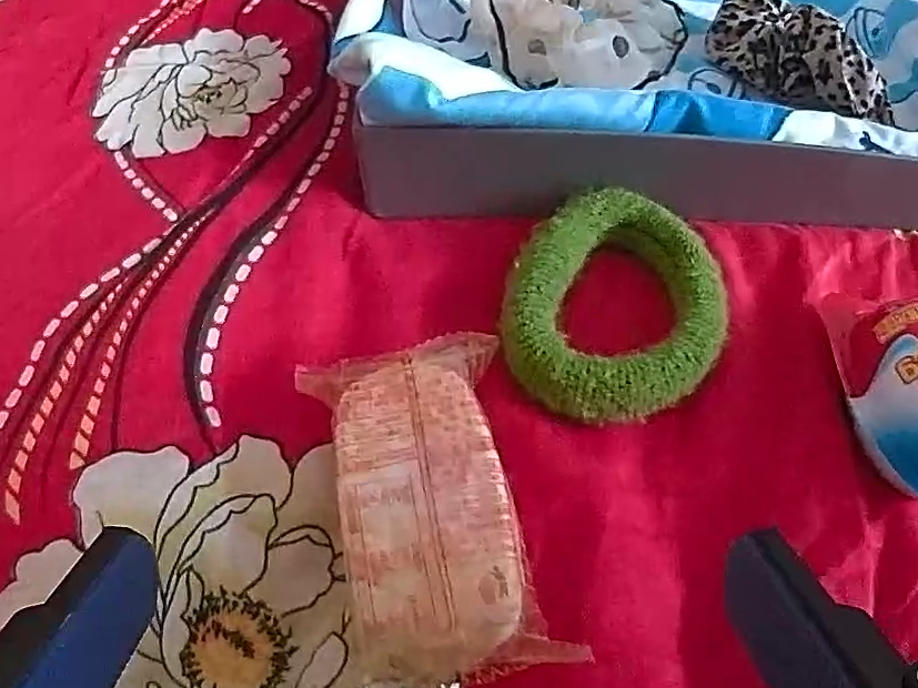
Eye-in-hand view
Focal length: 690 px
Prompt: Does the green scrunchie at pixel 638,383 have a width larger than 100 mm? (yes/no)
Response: no

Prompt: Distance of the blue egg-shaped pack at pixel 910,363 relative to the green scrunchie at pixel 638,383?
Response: about 79 mm

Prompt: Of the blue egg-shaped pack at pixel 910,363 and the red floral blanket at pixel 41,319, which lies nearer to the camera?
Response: the blue egg-shaped pack

